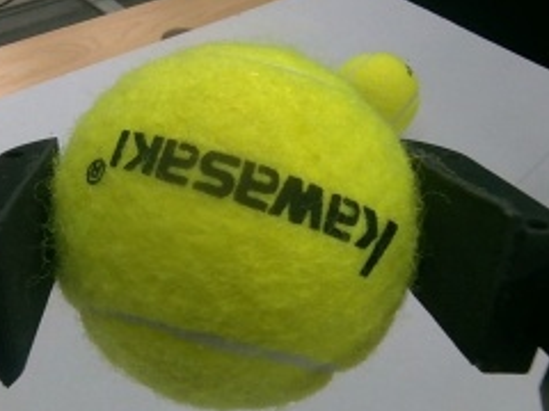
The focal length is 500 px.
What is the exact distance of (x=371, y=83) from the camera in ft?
1.161

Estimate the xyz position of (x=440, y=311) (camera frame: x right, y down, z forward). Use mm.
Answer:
(31, 20, 100)

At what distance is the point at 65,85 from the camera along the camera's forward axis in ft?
1.239

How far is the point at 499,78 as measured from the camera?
51.1 cm

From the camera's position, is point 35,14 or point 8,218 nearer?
point 8,218

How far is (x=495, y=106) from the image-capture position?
0.477m

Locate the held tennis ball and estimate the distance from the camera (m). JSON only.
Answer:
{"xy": [236, 222], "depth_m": 0.077}

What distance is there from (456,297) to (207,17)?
0.507 metres

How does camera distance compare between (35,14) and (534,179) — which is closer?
(534,179)

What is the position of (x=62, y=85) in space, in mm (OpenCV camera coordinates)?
(-169, -97, 377)

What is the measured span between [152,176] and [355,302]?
1.55 inches

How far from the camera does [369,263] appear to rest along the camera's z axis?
0.279 feet

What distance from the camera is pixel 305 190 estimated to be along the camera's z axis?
7.9 centimetres

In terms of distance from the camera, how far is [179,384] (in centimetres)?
8.6

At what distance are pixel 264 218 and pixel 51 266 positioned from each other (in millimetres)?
45

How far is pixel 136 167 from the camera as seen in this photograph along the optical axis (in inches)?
3.06

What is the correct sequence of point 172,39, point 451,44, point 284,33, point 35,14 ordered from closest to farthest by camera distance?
1. point 172,39
2. point 284,33
3. point 451,44
4. point 35,14
